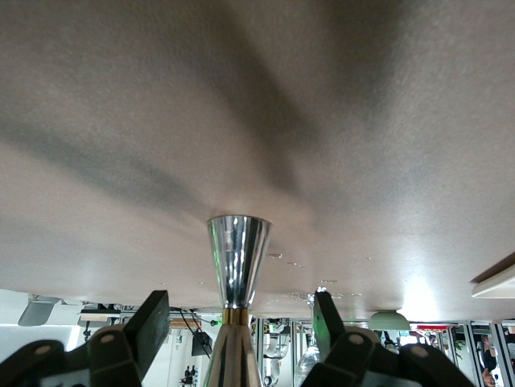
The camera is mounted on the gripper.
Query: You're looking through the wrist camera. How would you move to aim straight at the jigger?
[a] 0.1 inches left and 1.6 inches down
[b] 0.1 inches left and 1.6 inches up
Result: [b]
